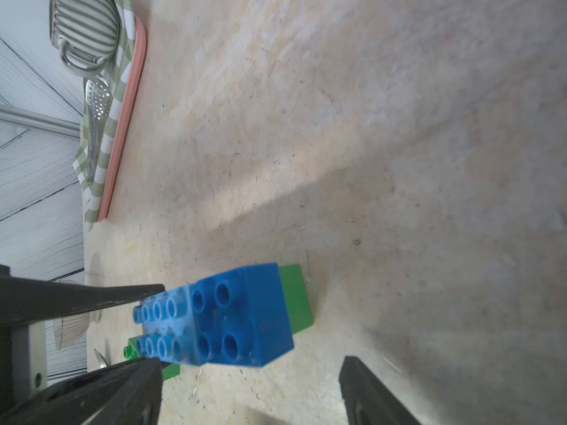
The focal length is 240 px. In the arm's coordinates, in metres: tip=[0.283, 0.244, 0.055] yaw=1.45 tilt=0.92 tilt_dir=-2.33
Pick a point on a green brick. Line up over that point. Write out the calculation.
Green brick: pixel (298, 304)
Going straight down, the gripper lands at: (311, 334)
Gap right in the picture ≈ -0.004 m
Gap up in the picture ≈ 0.015 m
Picture right, in the arm's axes = (cos(yaw), sin(yaw)) = (cos(1.45), sin(1.45)) = (0.121, 0.993)
Picture up, in the arm's axes = (-sin(yaw), cos(yaw)) = (-0.993, 0.121)
Move = gap right × picture right + gap up × picture up = -0.004 × (0.121, 0.993) + 0.015 × (-0.993, 0.121) = (-0.015, -0.002) m
New position = tip + move = (0.283, 0.244) + (-0.015, -0.002) = (0.268, 0.242) m
Distance to move = √((-0.015)² + (-0.002)²) = 0.015 m
Lined up before the move (within 0.02 m)? 0.015 < 0.02, so yes
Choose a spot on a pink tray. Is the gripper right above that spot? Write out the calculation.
Pink tray: pixel (139, 40)
Going straight down, the gripper lands at: (311, 334)
Gap right in the picture ≈ -0.227 m
Gap up in the picture ≈ 0.261 m
Picture right, in the arm's axes = (cos(yaw), sin(yaw)) = (cos(1.45), sin(1.45)) = (0.121, 0.993)
Picture up, in the arm's axes = (-sin(yaw), cos(yaw)) = (-0.993, 0.121)
Move = gap right × picture right + gap up × picture up = -0.227 × (0.121, 0.993) + 0.261 × (-0.993, 0.121) = (-0.287, -0.194) m
New position = tip + move = (0.283, 0.244) + (-0.287, -0.194) = (-0.004, 0.050) m
Distance to move = √((-0.287)² + (-0.194)²) = 0.346 m
Lined up (within 0.02 m)? 0.346 ≥ 0.02, so no
